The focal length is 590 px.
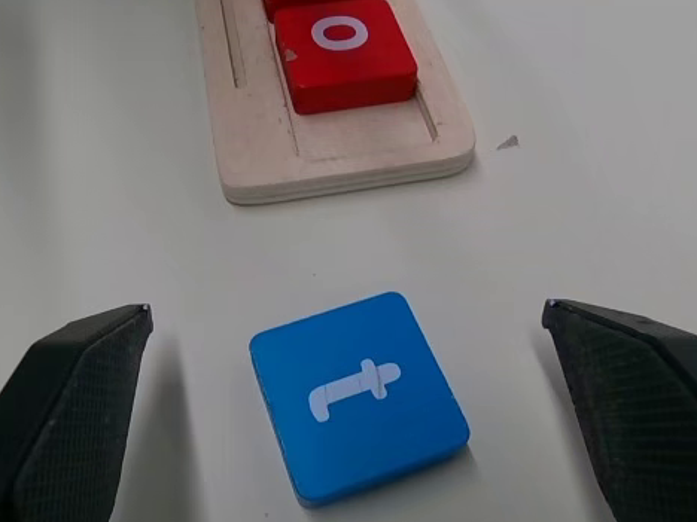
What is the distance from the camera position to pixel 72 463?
65mm

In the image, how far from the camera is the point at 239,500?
0.100 m

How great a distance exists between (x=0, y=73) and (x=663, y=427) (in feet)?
0.572

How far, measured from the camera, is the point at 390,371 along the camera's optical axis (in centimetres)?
10.3

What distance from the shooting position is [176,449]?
0.104m

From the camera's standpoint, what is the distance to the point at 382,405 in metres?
0.100

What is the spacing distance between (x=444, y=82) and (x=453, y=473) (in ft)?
0.317

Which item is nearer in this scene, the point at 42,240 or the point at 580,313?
the point at 580,313

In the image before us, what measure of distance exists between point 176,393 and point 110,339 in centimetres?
3.3

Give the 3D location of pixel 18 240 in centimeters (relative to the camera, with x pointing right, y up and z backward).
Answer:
(-7.6, 0.5, -12.9)

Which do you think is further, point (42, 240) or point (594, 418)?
point (42, 240)

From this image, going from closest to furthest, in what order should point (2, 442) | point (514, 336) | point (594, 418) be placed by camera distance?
1. point (2, 442)
2. point (594, 418)
3. point (514, 336)

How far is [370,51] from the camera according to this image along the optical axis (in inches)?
5.80

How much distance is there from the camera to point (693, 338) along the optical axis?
0.257 feet

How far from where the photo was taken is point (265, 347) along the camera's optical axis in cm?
10.4

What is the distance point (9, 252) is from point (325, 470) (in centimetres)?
8.8

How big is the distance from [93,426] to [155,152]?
0.090 metres

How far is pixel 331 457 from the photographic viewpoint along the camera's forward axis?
0.311 ft

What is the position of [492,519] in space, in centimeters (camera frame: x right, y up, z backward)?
(2.4, -4.4, -10.1)

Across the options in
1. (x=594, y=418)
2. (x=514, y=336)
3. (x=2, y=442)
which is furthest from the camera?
(x=514, y=336)

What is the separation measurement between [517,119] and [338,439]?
101mm

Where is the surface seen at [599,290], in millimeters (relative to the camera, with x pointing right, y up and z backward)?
(53, -6, -131)

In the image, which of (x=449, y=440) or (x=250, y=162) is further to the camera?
(x=250, y=162)
